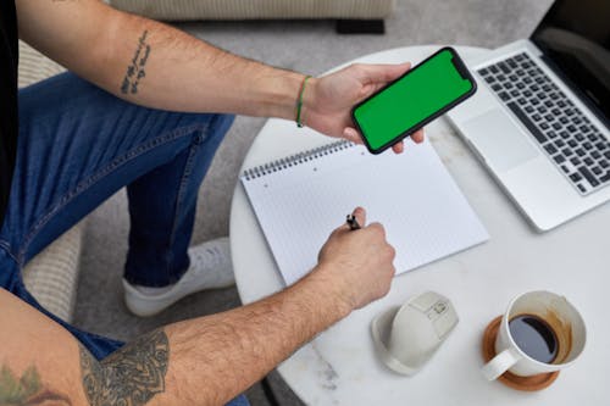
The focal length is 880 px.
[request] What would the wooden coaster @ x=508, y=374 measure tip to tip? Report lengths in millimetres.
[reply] 94 mm.
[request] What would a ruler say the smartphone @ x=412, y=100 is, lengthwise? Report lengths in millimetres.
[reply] 156 mm.
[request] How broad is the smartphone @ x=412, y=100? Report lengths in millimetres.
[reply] 66 mm.
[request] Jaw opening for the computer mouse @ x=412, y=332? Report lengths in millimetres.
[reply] 72 mm.
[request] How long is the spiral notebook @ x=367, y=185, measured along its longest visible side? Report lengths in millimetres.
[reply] 296 mm.
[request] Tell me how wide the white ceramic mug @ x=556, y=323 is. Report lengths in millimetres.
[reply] 95 mm.
